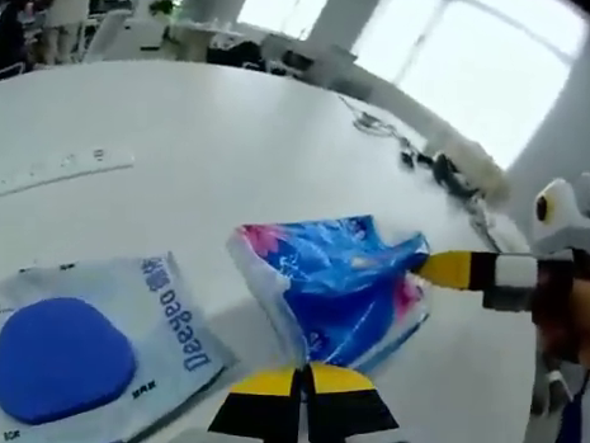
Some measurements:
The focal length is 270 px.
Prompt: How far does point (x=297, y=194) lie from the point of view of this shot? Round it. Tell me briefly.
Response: Close to 0.35 meters.

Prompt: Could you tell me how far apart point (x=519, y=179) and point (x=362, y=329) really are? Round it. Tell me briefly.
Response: Somewhere around 2.09 meters.

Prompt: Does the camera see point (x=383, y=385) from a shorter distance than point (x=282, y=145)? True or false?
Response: true

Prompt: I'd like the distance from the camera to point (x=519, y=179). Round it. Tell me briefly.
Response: The camera is 1.44 meters from point (x=519, y=179).

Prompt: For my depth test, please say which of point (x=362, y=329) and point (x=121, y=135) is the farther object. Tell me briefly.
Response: point (x=121, y=135)

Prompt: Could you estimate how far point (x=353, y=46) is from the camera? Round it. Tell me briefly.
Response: Somewhere near 2.20 meters.

